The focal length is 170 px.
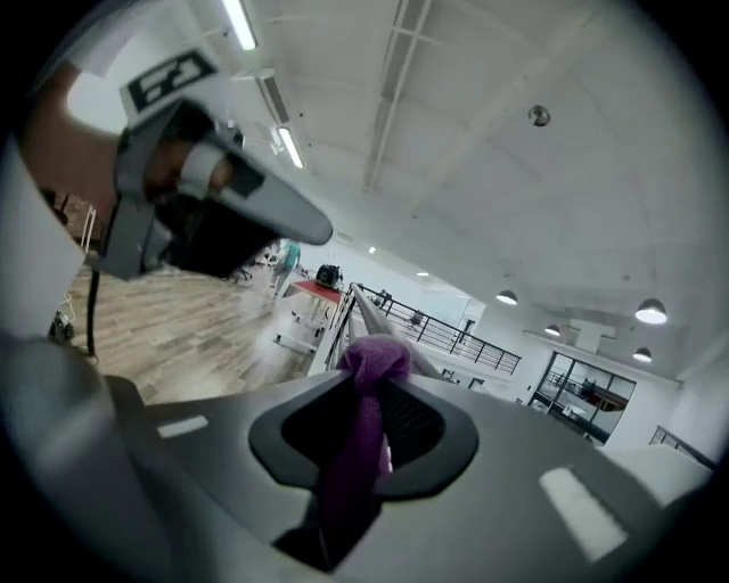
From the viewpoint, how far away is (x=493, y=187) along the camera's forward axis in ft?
7.786

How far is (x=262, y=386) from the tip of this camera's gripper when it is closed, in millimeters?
1528

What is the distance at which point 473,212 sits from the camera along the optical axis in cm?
326.4

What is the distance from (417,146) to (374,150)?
2.685 ft

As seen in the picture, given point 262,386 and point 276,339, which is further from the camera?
point 276,339

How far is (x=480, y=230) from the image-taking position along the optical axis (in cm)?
369.3

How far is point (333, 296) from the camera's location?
2.274 meters

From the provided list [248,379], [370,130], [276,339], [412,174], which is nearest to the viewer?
[248,379]

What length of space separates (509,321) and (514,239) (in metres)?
3.678

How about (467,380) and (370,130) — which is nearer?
(370,130)

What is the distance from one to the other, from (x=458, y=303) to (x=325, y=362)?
250.74 inches

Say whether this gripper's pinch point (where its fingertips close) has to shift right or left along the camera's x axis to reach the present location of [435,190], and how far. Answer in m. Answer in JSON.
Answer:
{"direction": "right", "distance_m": 1.436}

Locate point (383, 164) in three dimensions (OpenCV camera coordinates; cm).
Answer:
(31.1, -246.7, 308.6)

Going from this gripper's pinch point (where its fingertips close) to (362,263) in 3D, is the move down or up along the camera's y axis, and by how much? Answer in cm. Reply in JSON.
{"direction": "up", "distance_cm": 114.4}

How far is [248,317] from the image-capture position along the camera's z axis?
2115 mm

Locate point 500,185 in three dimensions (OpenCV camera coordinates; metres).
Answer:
(2.252, -1.701, 2.239)

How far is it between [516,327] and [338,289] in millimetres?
6830

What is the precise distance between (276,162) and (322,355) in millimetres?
5138

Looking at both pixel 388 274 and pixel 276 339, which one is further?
pixel 388 274

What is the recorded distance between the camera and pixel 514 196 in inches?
89.13

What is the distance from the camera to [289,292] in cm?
193.9

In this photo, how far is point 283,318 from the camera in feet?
8.728

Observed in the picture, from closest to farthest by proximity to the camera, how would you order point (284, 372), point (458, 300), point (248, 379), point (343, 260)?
point (248, 379)
point (284, 372)
point (458, 300)
point (343, 260)

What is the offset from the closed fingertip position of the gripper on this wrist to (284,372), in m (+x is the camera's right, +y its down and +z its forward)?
(-0.790, 0.784, 1.325)

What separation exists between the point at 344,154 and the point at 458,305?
648.2cm

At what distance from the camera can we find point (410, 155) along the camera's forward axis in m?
2.611

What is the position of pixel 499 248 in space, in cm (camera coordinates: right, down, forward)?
(349.5, -96.3, 386.8)
